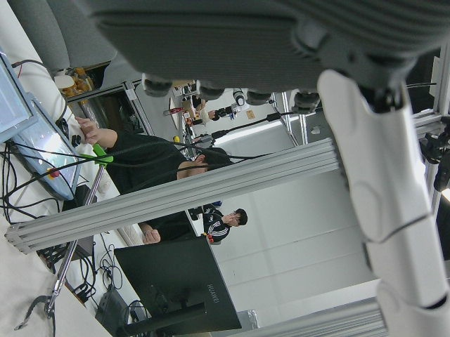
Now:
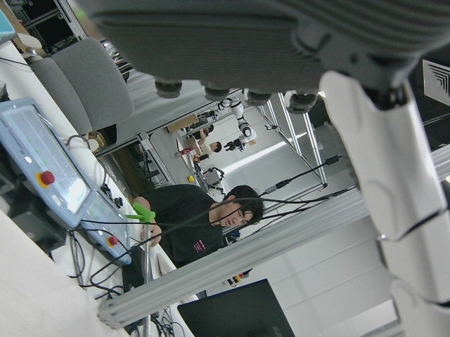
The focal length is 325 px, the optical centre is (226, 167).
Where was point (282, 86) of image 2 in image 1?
on the gripper
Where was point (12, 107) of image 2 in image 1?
out of view
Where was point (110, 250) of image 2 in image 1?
[48, 181]
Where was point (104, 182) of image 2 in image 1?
[62, 117]
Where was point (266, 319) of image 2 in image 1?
[202, 276]
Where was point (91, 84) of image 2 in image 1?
[74, 18]
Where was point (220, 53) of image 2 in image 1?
on the gripper
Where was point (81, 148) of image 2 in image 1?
[42, 77]
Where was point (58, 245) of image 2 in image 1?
out of view
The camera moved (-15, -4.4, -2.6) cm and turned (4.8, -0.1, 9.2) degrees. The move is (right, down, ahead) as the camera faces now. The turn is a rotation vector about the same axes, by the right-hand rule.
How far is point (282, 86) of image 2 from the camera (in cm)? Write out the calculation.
In image 1: it moves with the camera, so can't triangulate
Estimated depth: about 9.6 cm
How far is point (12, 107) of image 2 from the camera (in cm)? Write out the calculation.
In image 1: out of view, so can't triangulate
Estimated depth: about 70.4 cm
